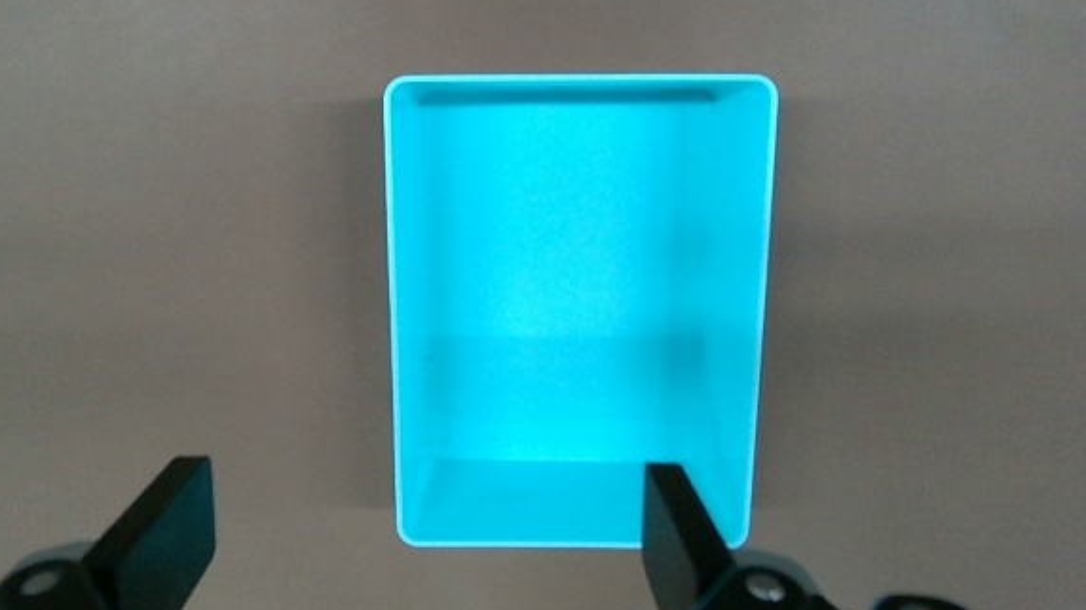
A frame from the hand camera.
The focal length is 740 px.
- Check whether the width of the turquoise bin located at 578,217 is under 7 inches.
A: No
B: Yes
- A
- Need depth of the turquoise bin located at 578,217 from the camera.
A: 11.7 inches
B: 41.3 inches
C: 22.0 inches
- C
